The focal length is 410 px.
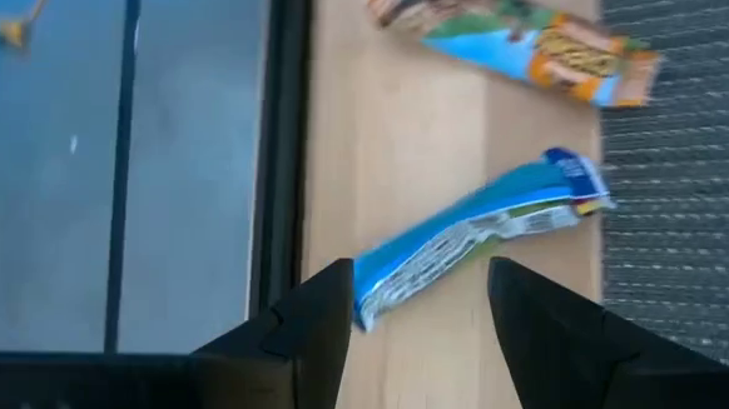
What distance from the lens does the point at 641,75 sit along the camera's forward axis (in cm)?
16.5

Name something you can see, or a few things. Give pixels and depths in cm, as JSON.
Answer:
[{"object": "blue-white granola bar", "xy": [482, 223], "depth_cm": 17.3}, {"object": "brown-orange bar", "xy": [520, 43], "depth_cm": 17.8}]

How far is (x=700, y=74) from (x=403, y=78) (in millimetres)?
133

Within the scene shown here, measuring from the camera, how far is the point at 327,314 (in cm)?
7.7

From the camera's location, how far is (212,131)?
265mm

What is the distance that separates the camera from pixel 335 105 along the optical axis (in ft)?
0.766

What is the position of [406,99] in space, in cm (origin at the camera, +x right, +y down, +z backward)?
(2.3, -5.6, -21.8)

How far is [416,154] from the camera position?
0.212m

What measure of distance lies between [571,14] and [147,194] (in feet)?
0.925

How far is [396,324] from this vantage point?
20.6 centimetres

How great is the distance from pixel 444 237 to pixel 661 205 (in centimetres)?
9.4

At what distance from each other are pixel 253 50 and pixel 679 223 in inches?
9.61

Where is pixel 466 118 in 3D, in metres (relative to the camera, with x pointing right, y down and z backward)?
(0.052, -0.044, -0.205)

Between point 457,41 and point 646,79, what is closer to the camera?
point 646,79

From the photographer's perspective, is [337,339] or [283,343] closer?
[283,343]

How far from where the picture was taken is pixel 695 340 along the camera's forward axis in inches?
6.28

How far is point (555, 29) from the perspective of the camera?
17.4cm

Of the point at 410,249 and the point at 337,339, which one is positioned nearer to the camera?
the point at 337,339
